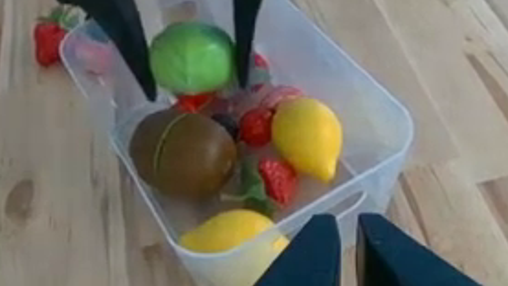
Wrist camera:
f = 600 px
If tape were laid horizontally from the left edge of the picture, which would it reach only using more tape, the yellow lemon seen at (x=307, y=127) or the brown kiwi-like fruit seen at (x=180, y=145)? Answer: the yellow lemon
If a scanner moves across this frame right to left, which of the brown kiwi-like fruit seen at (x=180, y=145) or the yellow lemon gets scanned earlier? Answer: the yellow lemon
